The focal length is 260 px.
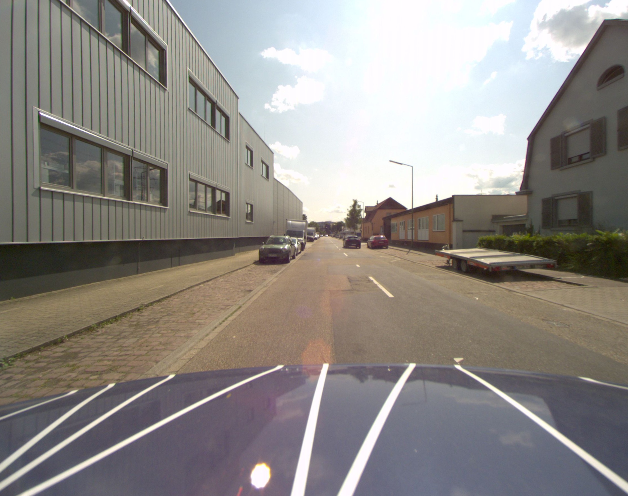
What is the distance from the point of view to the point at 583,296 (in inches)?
286

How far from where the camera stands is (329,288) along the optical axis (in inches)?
361

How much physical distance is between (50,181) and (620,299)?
56.7 feet

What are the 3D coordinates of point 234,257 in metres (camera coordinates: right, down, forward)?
(-5.36, 0.64, 17.76)

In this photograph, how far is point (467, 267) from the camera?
10.3m

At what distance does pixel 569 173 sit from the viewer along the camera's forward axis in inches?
474

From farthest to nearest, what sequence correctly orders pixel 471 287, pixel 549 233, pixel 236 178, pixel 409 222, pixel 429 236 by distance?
pixel 409 222, pixel 429 236, pixel 236 178, pixel 549 233, pixel 471 287

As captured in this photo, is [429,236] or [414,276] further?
[429,236]

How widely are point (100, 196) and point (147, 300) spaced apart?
4.94 meters

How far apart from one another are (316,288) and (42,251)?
6.96m

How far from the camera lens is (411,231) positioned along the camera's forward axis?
2720 cm

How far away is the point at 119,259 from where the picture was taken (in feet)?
28.9

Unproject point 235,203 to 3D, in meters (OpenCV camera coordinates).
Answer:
(-5.24, -3.00, 17.41)

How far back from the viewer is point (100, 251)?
814 cm

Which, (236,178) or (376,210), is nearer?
(236,178)

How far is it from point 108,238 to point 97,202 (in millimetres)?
1128

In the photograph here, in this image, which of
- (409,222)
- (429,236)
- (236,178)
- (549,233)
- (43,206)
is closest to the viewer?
(43,206)

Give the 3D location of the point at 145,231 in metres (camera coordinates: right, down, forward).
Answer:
(-6.12, -0.60, 9.63)

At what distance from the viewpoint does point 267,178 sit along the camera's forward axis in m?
28.0

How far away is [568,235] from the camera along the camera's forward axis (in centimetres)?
1220

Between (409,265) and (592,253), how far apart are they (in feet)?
30.1

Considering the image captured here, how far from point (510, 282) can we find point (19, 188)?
13.4 m

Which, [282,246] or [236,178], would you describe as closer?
[282,246]
